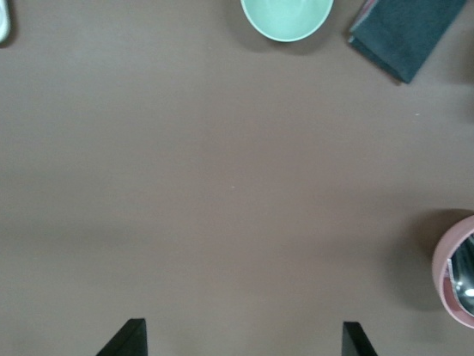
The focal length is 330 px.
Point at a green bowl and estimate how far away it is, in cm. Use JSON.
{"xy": [282, 21], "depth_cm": 47.0}
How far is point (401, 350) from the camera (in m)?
0.651
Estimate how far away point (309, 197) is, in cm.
55.8
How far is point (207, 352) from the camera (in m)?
0.647
